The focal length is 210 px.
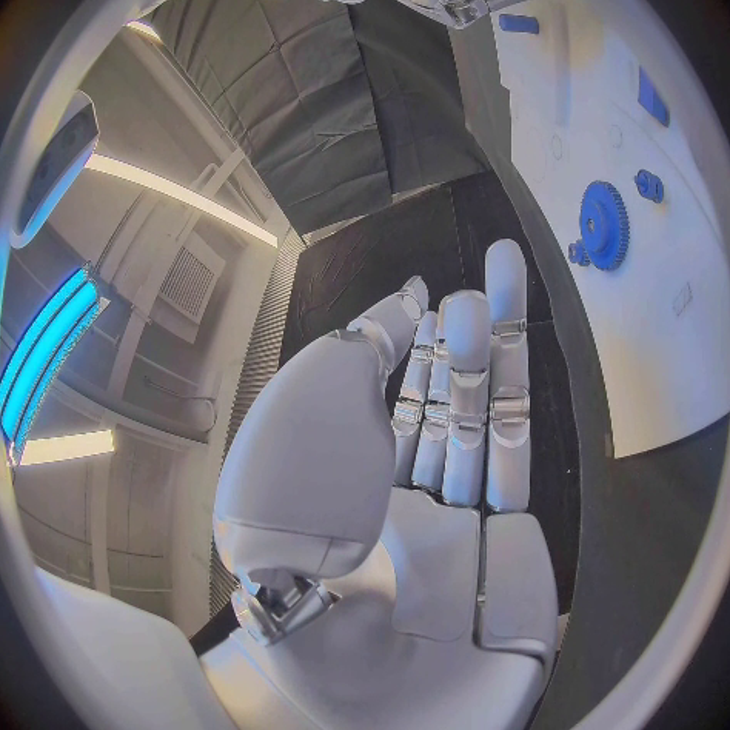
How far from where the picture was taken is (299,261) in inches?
55.43

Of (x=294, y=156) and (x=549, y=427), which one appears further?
(x=294, y=156)

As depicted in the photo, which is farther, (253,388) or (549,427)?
(253,388)

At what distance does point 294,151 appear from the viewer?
35.43 inches

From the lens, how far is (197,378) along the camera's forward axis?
1.611m

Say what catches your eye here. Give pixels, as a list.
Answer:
- gear (606, 225)

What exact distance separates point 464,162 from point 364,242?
0.673m

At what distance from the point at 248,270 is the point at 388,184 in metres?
1.651

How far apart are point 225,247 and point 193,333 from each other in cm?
86.1

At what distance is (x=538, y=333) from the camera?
0.567 metres

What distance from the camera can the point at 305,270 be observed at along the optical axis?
52.31 inches

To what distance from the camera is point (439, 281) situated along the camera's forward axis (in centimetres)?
80.3

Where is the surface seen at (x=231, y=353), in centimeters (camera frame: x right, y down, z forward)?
(-112.5, -7.9, 155.3)

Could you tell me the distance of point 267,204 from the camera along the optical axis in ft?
7.009

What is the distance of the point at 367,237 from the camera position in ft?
3.652

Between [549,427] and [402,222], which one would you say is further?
[402,222]

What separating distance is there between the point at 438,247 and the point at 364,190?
57.6cm

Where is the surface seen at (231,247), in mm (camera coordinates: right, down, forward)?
(-1519, -1073, 1953)
